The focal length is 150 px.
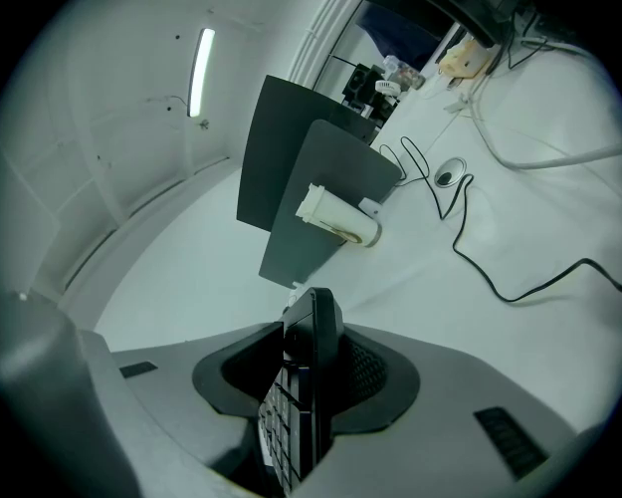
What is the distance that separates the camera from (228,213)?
6.895ft

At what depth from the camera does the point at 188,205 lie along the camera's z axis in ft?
6.36

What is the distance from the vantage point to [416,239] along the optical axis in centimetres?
22.5

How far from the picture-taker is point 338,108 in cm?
33.8

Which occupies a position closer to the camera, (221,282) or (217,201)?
(221,282)

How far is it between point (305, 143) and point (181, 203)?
8.728 feet

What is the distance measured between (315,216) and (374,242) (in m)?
0.15

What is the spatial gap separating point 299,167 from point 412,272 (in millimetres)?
336

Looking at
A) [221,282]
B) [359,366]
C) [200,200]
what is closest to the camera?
[359,366]

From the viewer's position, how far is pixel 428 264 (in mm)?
185

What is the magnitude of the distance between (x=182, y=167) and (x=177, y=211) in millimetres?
1133

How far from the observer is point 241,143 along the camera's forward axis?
276.3 cm

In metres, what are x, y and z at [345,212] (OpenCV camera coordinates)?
(0.074, -0.078, 0.311)

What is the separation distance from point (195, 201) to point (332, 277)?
2.62m

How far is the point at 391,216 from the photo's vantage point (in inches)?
12.67

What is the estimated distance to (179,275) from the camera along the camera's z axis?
1378 mm

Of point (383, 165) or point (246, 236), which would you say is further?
point (246, 236)

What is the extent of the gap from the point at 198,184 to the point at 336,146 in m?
3.06

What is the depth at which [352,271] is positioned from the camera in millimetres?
392

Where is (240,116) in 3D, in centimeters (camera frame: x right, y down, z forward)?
(-145.0, -270.7, 228.9)

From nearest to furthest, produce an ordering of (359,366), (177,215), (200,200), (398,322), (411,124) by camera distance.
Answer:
(359,366), (398,322), (411,124), (177,215), (200,200)

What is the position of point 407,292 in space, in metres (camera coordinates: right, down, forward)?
(0.146, 0.066, 0.201)

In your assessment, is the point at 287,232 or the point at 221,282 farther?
the point at 221,282
